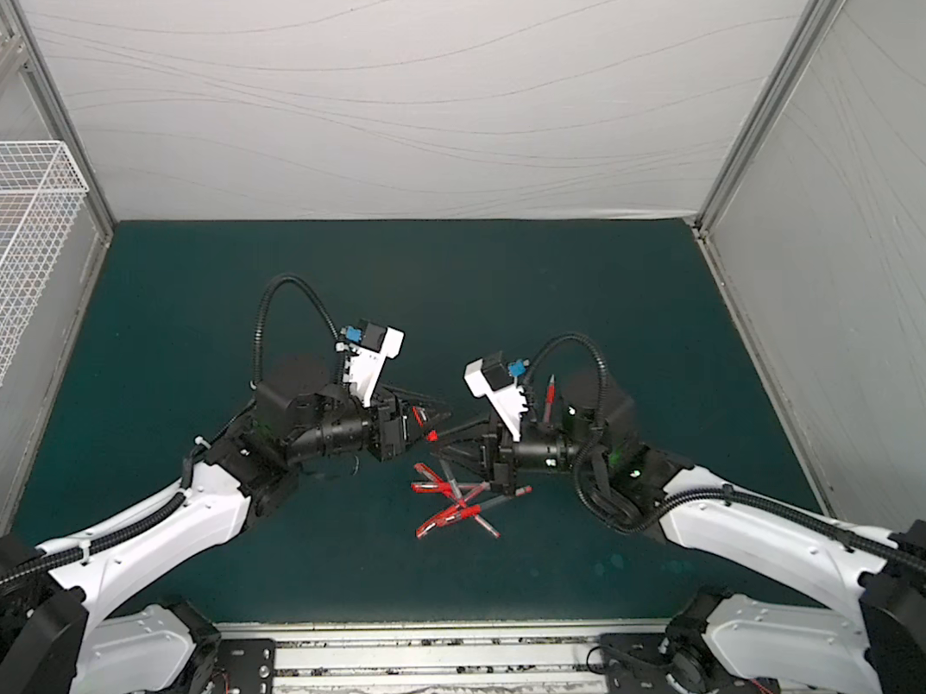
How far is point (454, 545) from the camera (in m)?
0.859
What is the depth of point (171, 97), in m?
1.045
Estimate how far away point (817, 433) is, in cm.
98.7
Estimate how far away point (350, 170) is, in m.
1.167
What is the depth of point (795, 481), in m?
0.922
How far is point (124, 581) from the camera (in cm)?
47.2
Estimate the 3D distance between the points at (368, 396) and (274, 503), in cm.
14.6
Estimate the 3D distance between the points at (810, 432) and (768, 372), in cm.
12.0
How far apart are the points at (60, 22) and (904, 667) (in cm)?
118.7
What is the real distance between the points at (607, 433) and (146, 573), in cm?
43.4
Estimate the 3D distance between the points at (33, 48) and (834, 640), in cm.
120.2
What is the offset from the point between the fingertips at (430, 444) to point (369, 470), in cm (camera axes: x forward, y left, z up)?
-4.1, 7.1, -1.7
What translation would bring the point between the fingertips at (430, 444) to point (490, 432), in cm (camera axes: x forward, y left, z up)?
-4.8, -6.4, 2.7
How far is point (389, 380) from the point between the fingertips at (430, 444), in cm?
11.3
